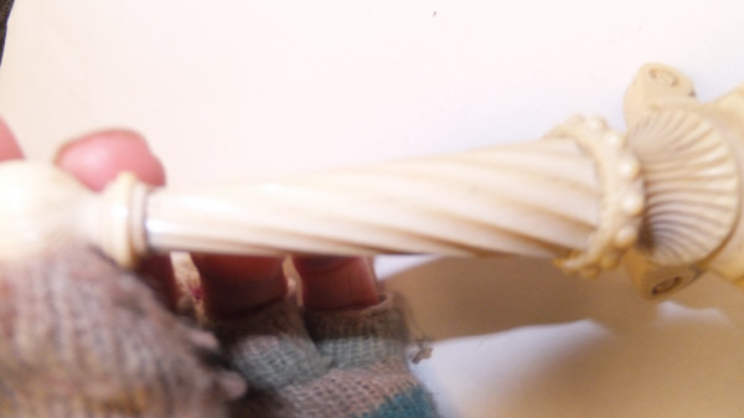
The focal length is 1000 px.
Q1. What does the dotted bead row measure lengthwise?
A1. Roughly 0.025m at its longest.

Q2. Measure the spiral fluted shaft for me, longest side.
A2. 0.075m.

